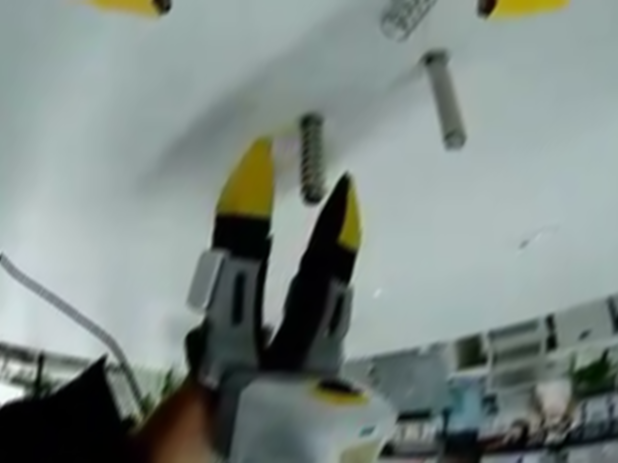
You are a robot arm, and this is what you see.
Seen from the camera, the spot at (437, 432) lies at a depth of 406.7cm.
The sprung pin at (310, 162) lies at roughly 25.8cm from the camera.
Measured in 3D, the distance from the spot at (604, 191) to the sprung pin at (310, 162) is 32.6cm.
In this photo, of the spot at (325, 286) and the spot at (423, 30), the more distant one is the spot at (325, 286).
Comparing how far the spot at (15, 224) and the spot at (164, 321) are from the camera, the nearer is the spot at (15, 224).
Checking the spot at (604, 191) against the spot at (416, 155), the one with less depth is the spot at (416, 155).
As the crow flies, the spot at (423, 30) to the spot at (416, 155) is 12.4cm.
